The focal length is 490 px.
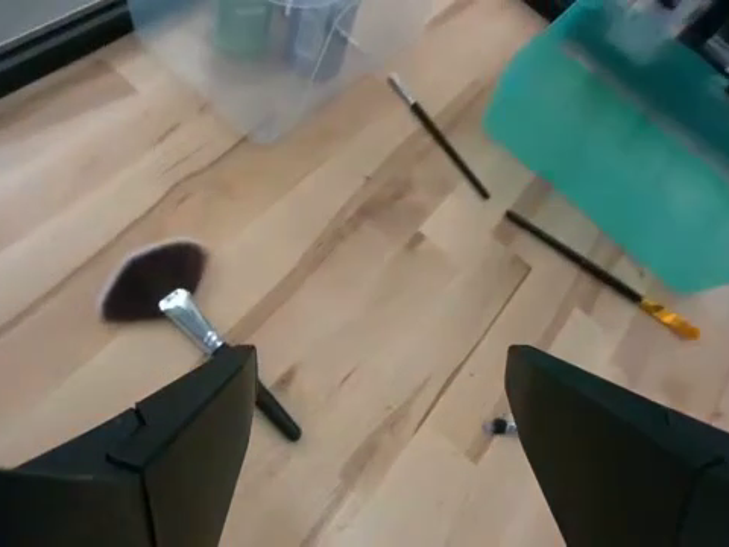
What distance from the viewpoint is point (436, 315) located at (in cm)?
35.5

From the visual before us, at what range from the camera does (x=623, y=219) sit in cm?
41.7

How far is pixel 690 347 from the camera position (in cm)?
41.0

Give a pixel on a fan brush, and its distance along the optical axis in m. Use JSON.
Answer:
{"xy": [160, 289], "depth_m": 0.299}

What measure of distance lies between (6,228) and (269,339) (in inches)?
6.97

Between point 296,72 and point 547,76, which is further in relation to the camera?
point 547,76

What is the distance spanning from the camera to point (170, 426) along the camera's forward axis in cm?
6.6

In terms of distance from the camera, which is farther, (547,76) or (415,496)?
(547,76)

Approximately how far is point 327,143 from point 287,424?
218mm

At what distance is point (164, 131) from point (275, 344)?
0.178 m

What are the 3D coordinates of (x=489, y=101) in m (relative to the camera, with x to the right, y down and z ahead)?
(0.115, -0.160, 0.463)

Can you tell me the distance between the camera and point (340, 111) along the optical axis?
1.337 feet

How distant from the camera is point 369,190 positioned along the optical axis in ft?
1.256

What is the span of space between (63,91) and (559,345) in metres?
0.408

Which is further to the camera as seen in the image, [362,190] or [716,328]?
[716,328]

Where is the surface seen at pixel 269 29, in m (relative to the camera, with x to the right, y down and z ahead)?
(-0.074, -0.188, 0.376)

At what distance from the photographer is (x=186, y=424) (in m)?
0.067

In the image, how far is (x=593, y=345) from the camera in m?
0.383
